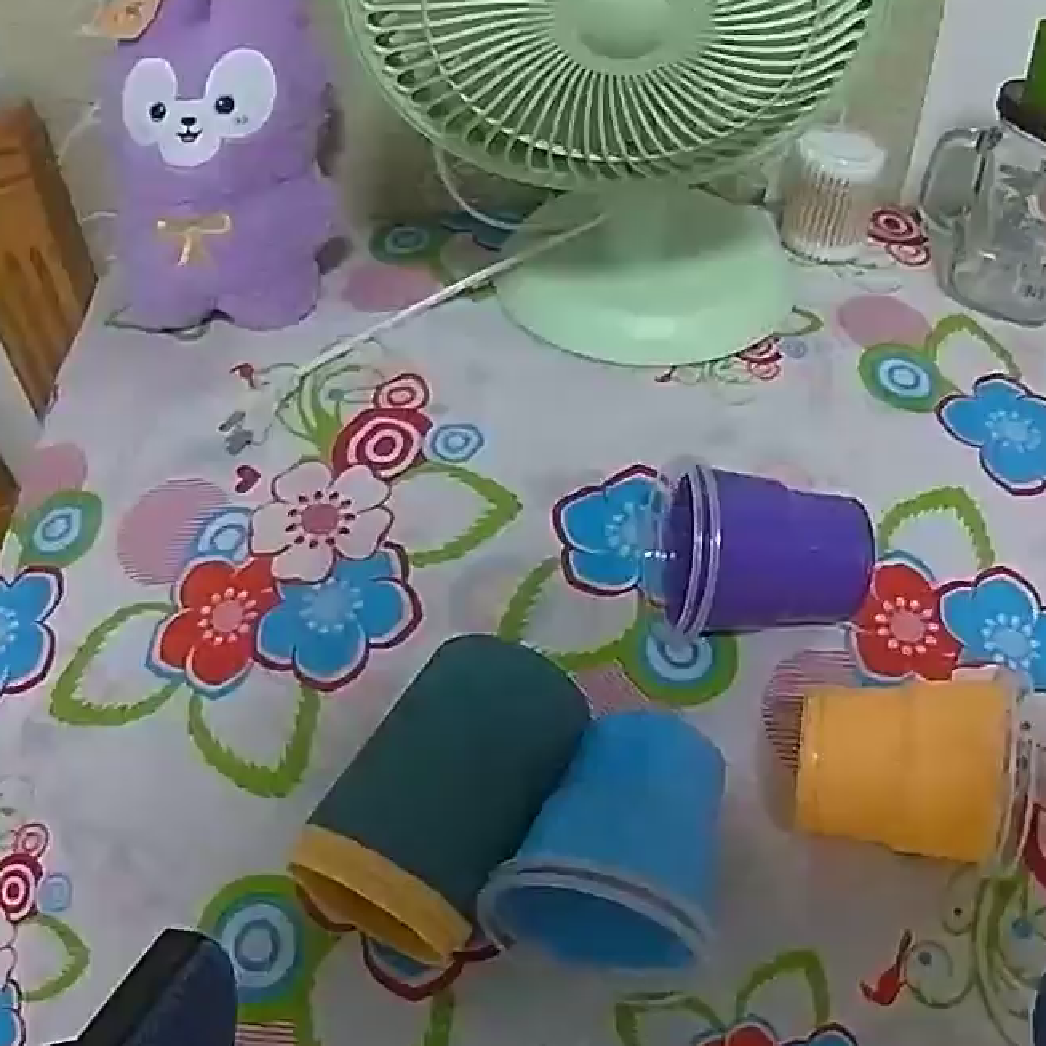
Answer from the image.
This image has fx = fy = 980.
Input: If a scanner read the photo column by column starting from the right, which would it reach first: the blue cup at pixel (610, 845) or the cotton swab jar at pixel (835, 191)?
Output: the cotton swab jar
Input: Suppose the arm on whichever side of the frame is closer handles the orange cup at pixel (899, 768). Is that the left-side arm?
Output: no
Input: Does the left half of the photo contain less or more of the orange cup at pixel (899, 768) than the right half?
Output: less
Input: Between the cotton swab jar at pixel (835, 191) and the image centre, which has the smaller pixel x-coordinate, the centre or the object?
Output: the centre
Input: Taking the top-left corner as the origin, which would have the maximum y pixel coordinate, the purple cup at pixel (770, 550) or the cotton swab jar at pixel (835, 191)?
Output: the purple cup
Input: Pushing the purple cup at pixel (770, 550) rightward: does that bring it nearer the image centre?
Output: no
